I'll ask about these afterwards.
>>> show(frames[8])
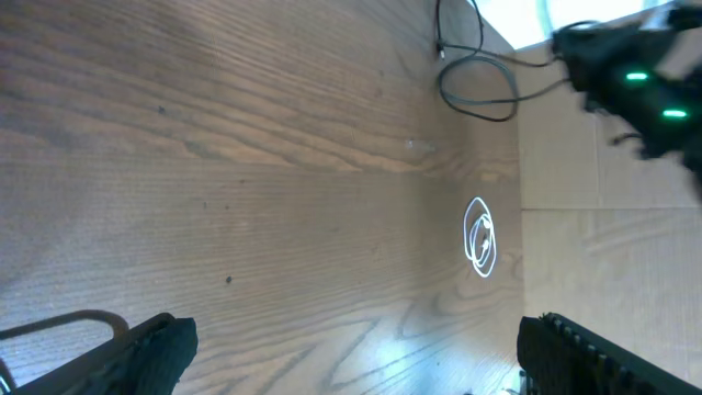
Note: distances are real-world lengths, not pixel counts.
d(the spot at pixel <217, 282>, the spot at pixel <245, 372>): 0.083 m
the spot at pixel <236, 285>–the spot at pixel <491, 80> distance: 0.718 m
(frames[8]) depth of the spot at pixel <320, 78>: 0.376 m
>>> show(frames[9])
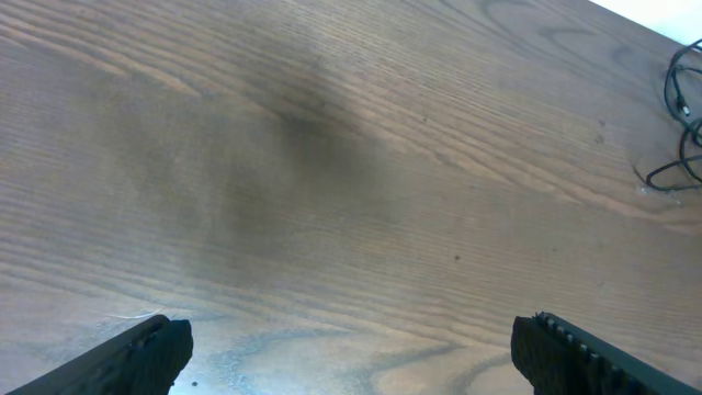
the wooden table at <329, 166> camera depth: 0.345 m
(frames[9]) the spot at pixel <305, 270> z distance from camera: 0.313 m
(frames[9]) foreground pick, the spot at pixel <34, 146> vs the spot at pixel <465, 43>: The spot at pixel <34, 146>
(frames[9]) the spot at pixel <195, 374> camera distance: 0.268 m
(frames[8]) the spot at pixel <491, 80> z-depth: 0.786 m
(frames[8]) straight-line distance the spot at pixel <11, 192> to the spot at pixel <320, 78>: 0.269 m
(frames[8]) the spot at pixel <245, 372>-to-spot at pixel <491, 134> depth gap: 0.478 m
